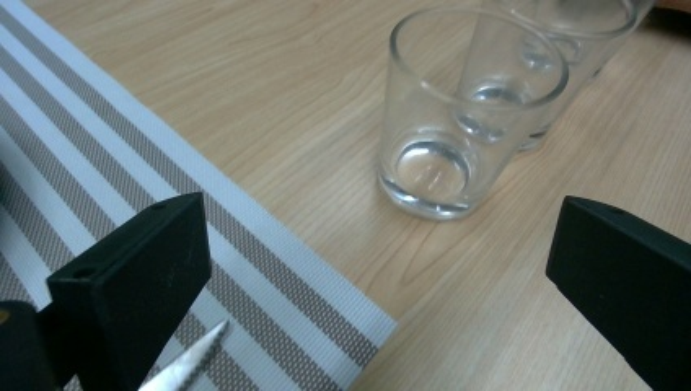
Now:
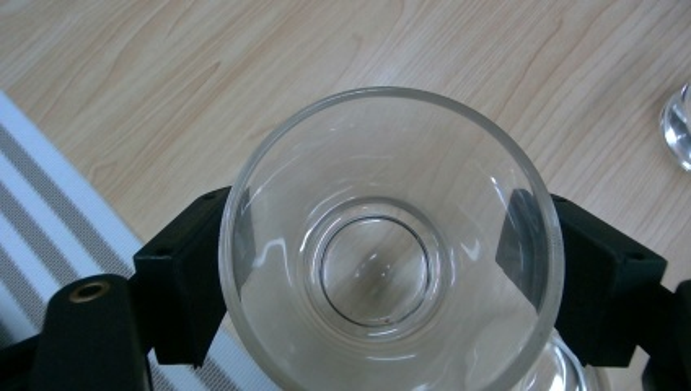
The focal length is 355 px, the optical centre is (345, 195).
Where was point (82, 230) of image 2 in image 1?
[74, 83]
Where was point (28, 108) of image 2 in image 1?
[48, 18]
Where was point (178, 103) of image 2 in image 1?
[175, 24]
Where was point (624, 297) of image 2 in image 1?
on the gripper
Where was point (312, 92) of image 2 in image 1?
[279, 26]
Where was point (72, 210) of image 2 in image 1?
[68, 72]
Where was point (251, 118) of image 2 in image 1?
[231, 35]
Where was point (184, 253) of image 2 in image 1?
on the gripper
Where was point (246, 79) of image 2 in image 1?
[231, 17]
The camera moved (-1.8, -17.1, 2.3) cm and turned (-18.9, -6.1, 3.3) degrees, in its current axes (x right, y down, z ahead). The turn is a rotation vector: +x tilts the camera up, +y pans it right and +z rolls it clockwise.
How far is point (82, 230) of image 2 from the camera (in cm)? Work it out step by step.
Same point in image 1: (74, 83)
Lens distortion: small
With the camera's turn undone = (74, 83) rotated by (18.9, 6.1, -3.3) degrees = (82, -33)
Shift in y = -33 − 230 = -263 px
Pixels from centre = -33 − 195 = -228 px
Depth = (focal length × move down − pixels from centre × move ahead) / shift = (355 × (-17.1) − (-228) × 2.3) / (-263) = (-6070.5 − (-524.4)) / (-263) = -5546.1 / (-263) = 21.1 cm
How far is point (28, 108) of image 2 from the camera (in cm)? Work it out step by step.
Same point in image 1: (48, 18)
Lens distortion: small
With the camera's turn undone = (48, 18) rotated by (18.9, 6.1, -3.3) degrees = (32, -115)
Shift in y = -115 − 108 = -223 px
Pixels from centre = -115 − 195 = -310 px
Depth = (focal length × move down − pixels from centre × move ahead) / shift = (355 × (-17.1) − (-310) × 2.3) / (-223) = (-6070.5 − (-713)) / (-223) = -5357.5 / (-223) = 24.0 cm
